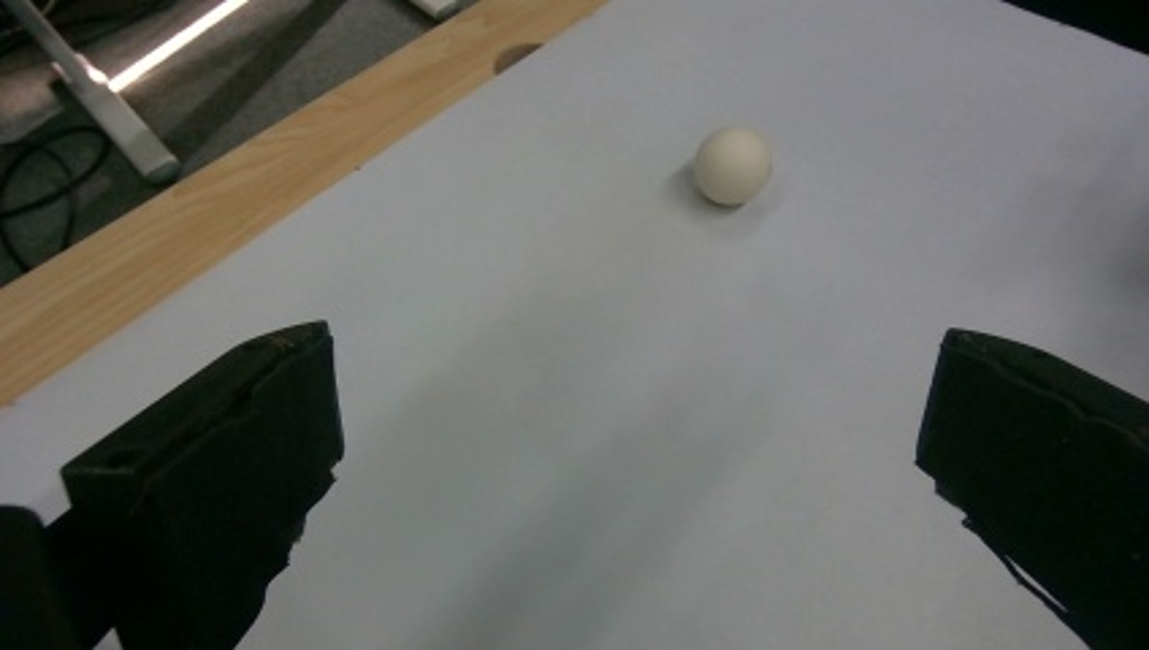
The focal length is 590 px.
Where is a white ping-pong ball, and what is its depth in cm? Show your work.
Location: (733, 158)
Opposite edges: (733, 128), (733, 204)
Size in the image = 204 - 128 = 76 px
True size ~ 3.8 cm
Distance from the camera = focal length * true size / size in the image = 590 * 3.8 / 76 = 29.5 cm
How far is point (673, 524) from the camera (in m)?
0.240
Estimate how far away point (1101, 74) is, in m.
0.375
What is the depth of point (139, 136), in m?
1.226
